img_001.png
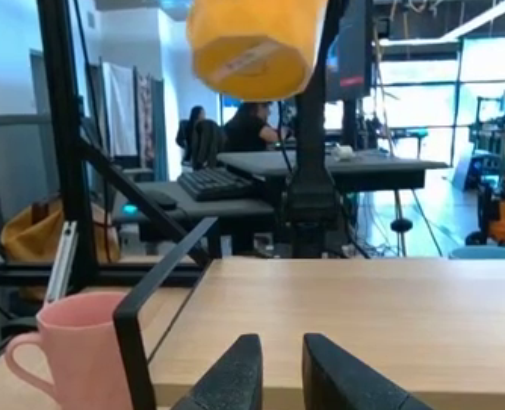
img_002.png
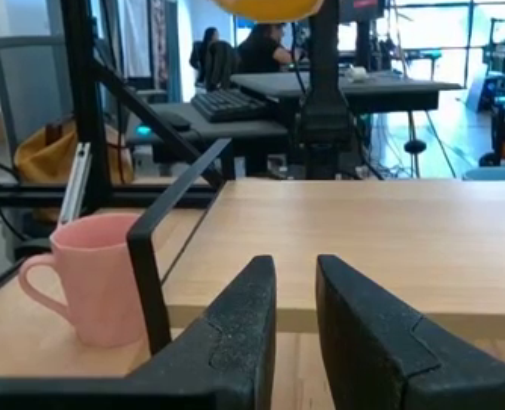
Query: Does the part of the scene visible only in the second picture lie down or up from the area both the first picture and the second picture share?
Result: Down
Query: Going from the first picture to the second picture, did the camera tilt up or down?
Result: Down
